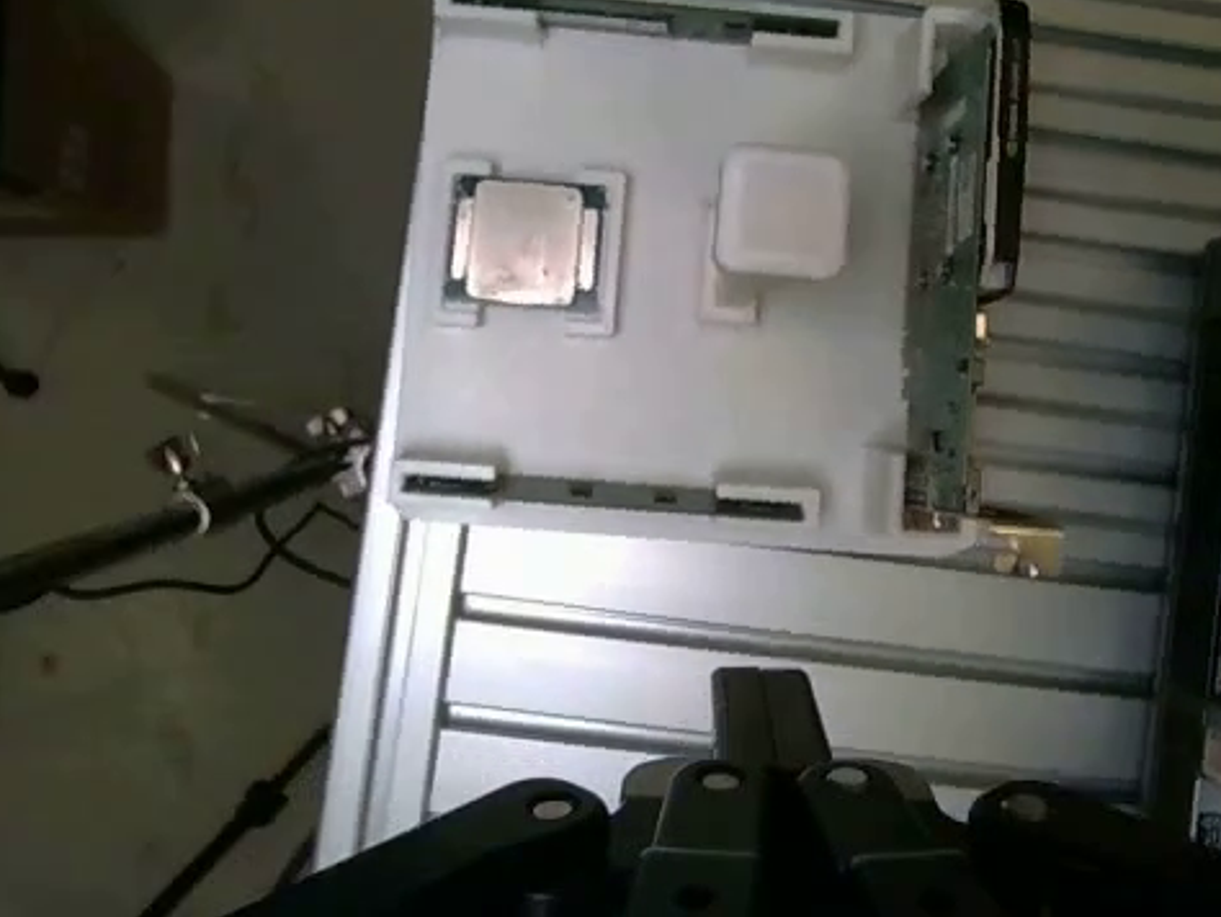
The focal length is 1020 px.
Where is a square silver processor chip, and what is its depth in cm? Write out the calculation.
Location: (524, 235)
Edge pixels: (454, 237), (595, 249)
Size in the image = √((595 - 454)² + (249 - 237)²) = 142 px
Real size ≈ 4.9 cm
Distance from the camera = focal length · real size / size in the image = 1020 · 4.9 / 142 = 35.2 cm
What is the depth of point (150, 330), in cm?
119.6
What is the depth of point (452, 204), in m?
0.352
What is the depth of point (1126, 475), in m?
0.375
